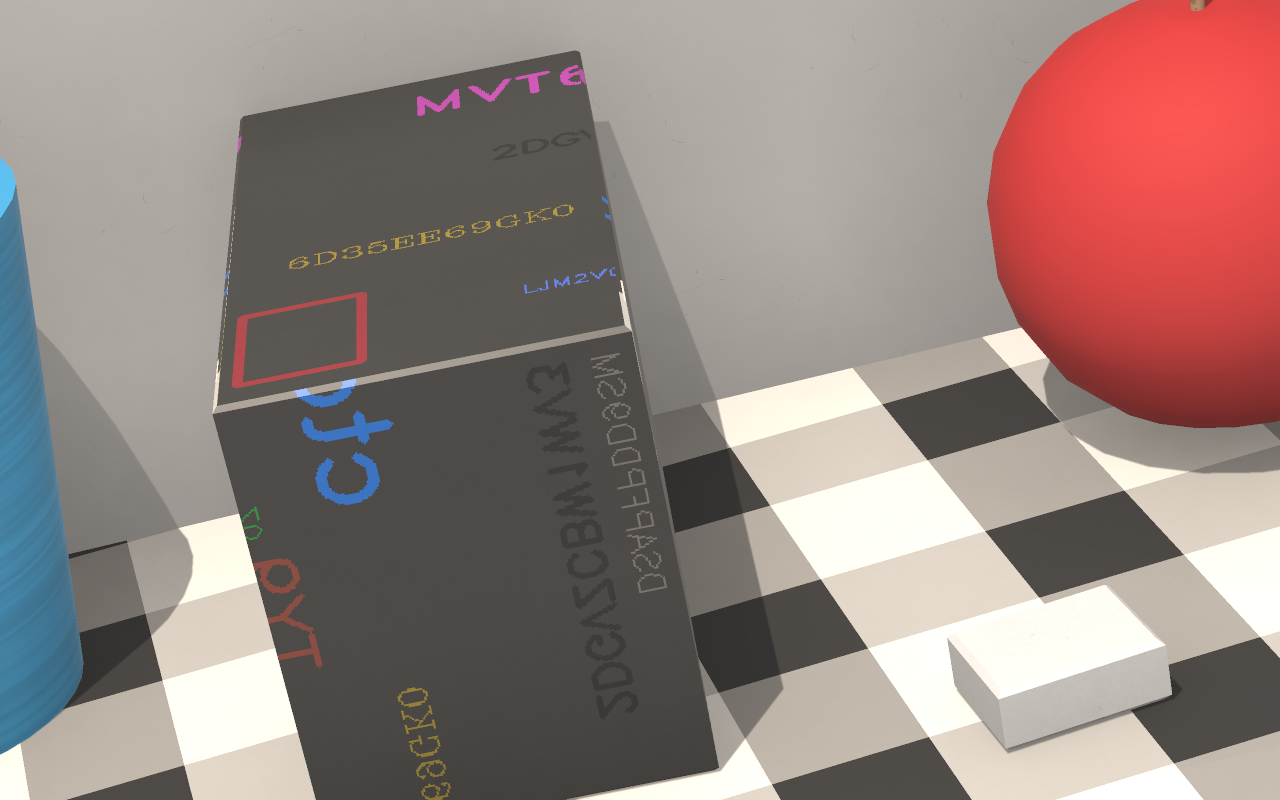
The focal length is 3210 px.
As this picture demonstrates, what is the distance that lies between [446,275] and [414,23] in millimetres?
95

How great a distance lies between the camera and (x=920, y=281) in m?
0.621

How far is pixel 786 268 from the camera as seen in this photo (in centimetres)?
61.5

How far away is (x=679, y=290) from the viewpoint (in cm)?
61.3

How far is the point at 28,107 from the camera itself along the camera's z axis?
0.577 m

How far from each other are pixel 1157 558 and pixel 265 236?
15.9cm

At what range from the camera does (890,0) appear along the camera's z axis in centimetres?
59.6

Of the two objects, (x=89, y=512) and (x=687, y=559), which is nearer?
(x=687, y=559)

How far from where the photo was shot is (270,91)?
584 mm

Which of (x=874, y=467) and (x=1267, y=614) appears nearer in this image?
(x=1267, y=614)

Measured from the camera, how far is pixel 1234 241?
0.532 m

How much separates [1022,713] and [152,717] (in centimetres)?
15.5

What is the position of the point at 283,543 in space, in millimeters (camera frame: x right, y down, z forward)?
(-54, 22, 484)

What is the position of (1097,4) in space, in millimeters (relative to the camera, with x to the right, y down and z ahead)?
(86, -74, 603)

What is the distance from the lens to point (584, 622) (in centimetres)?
49.3

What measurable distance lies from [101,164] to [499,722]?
147 mm

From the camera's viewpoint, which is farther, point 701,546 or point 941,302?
point 941,302

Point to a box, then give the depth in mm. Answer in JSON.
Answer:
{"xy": [453, 447], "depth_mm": 479}
